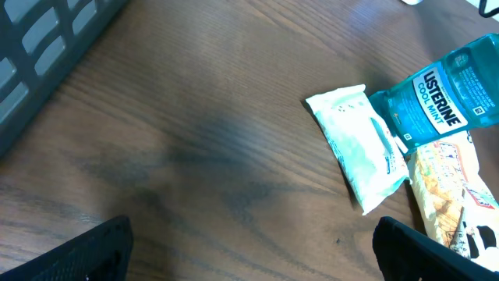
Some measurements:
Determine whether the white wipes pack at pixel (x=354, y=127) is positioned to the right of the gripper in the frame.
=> yep
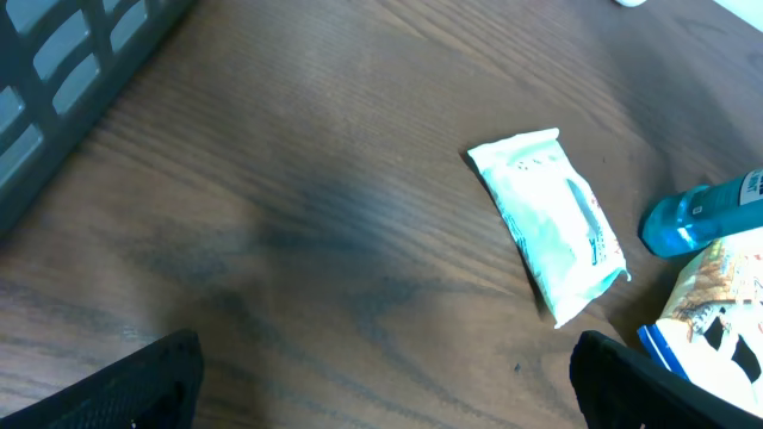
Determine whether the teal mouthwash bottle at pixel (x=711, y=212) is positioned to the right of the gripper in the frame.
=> yep
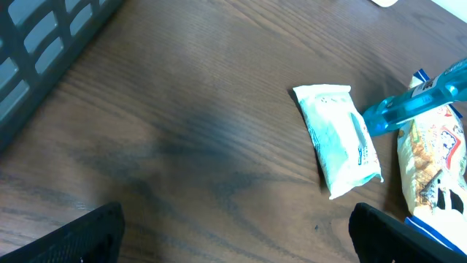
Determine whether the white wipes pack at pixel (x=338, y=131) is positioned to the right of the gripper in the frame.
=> yep
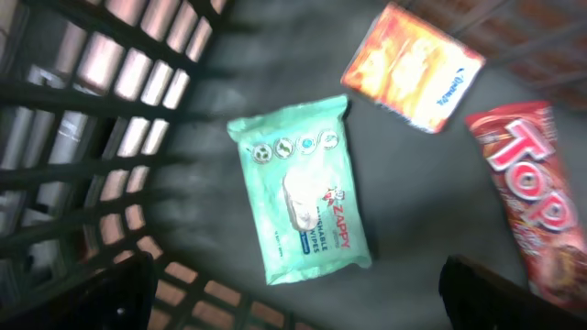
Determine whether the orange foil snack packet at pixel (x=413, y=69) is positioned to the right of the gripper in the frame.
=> yep
